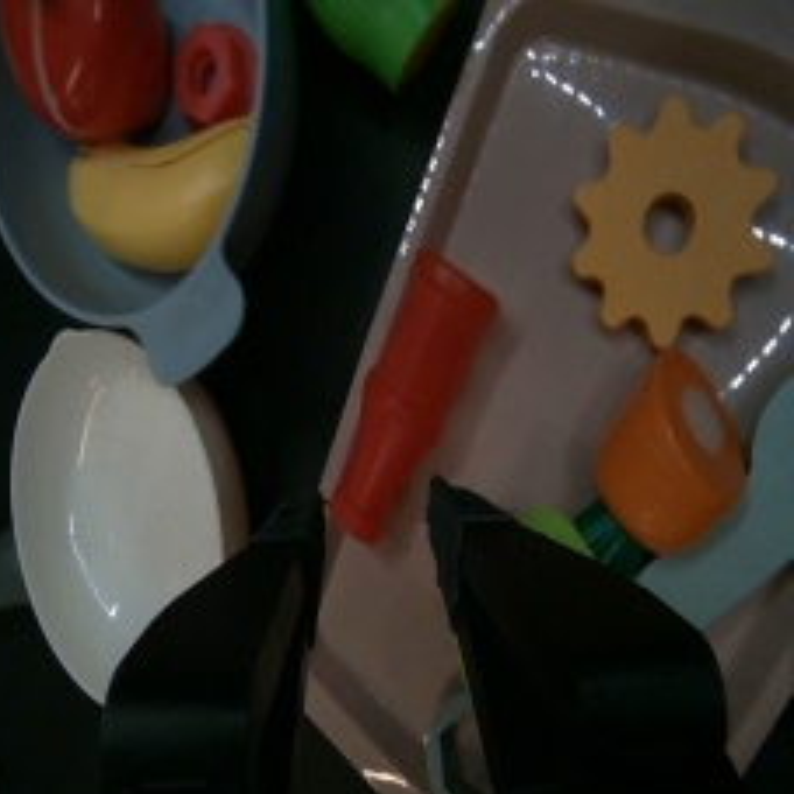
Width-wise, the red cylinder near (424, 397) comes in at 1.2 in.
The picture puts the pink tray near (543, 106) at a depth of 7.7 in.
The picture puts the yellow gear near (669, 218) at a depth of 7.3 in.
